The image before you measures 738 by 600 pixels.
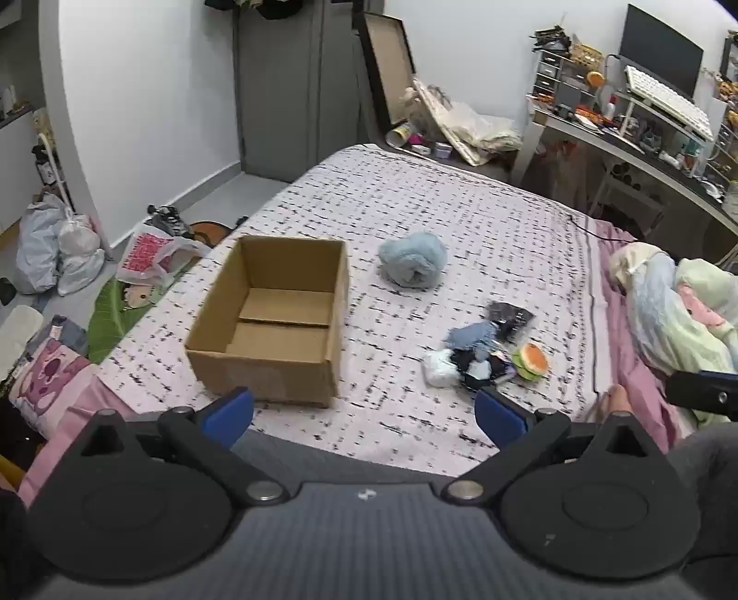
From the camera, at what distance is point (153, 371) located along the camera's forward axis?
1.265 feet

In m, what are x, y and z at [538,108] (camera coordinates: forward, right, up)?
(0.698, 0.450, 0.520)

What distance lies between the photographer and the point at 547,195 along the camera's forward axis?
106.9 centimetres

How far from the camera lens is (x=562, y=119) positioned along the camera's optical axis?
0.673m

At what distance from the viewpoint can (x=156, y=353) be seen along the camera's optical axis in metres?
0.402

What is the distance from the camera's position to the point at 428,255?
19.11 inches

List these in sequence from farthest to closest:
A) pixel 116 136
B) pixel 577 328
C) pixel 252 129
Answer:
1. pixel 252 129
2. pixel 116 136
3. pixel 577 328

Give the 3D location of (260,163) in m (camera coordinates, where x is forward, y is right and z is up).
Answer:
(1.732, -0.587, 0.809)

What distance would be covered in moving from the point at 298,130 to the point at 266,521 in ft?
5.742

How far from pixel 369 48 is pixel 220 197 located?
3.578 feet

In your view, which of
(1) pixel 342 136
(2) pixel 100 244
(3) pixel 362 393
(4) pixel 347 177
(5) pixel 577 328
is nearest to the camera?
(3) pixel 362 393

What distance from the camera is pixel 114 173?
1.042 meters

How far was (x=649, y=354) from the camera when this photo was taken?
410mm

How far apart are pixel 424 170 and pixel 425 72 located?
637 mm

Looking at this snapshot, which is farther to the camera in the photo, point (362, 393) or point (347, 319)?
point (347, 319)

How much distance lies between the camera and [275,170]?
1720 millimetres

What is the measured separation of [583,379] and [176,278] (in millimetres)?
1253

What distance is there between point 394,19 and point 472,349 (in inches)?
49.52

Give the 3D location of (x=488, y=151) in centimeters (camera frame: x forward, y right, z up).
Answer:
(99.6, 40.3, 51.7)

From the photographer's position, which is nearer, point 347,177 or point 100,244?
point 347,177

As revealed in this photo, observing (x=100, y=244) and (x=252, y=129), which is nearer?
(x=100, y=244)

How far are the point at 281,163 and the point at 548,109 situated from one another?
1374mm

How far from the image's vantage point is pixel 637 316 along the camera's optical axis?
443mm
